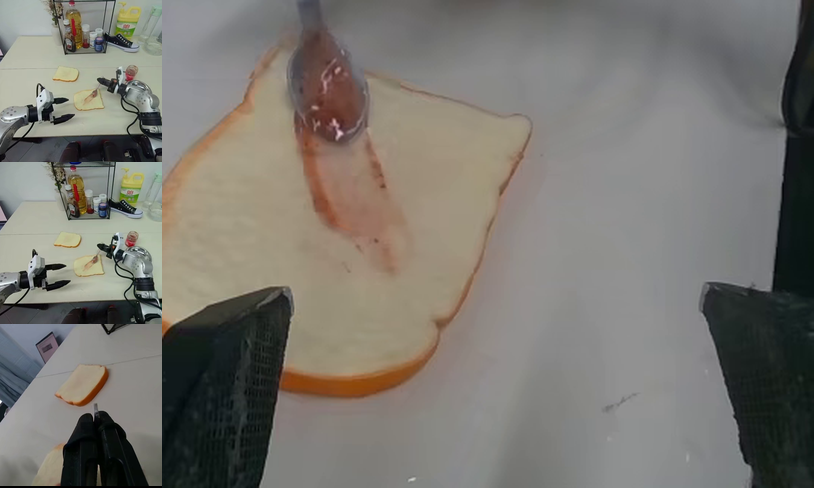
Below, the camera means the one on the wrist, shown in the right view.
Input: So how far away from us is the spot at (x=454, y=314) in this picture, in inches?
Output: 8.2 in
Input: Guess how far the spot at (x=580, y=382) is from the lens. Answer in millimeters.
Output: 207 mm
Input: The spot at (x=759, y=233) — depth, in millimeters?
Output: 281 mm
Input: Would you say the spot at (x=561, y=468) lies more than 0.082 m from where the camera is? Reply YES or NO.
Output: YES
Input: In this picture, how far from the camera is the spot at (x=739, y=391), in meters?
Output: 0.095 m
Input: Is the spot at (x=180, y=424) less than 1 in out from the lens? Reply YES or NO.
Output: NO
